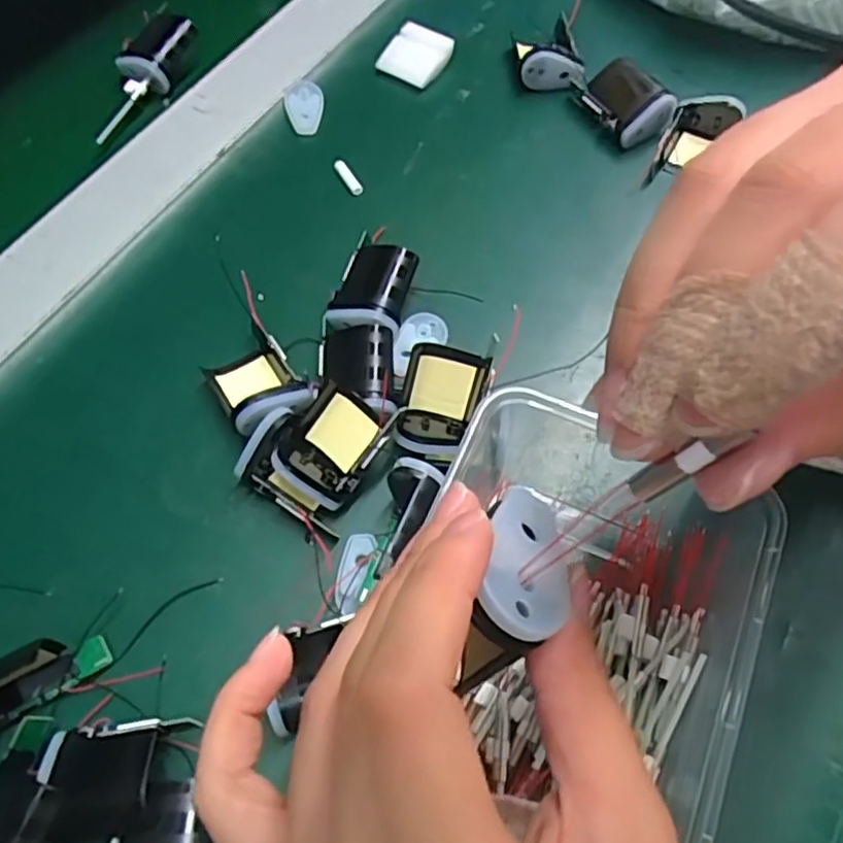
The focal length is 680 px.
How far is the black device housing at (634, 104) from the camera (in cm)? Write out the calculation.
Endpoints: (599, 72), (660, 136)
Actual size ~ 4.9 cm
Size in the image = sqrt((660 - 599)**2 + (136 - 72)**2) = 88 px
Distance from the camera = focal length * actual size / size in the image = 680 * 4.9 / 88 = 37.9 cm
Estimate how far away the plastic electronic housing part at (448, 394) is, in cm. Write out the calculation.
Endpoints: (455, 348), (428, 455)
Actual size ~ 4.6 cm
Size in the image = sqrt((455 - 428)**2 + (455 - 348)**2) = 110 px
Distance from the camera = focal length * actual size / size in the image = 680 * 4.6 / 110 = 28.4 cm
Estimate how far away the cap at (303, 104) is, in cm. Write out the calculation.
Endpoints: (304, 79), (304, 137)
Actual size ~ 3.3 cm
Size in the image = 137 - 79 = 58 px
Distance from the camera = focal length * actual size / size in the image = 680 * 3.3 / 58 = 38.7 cm
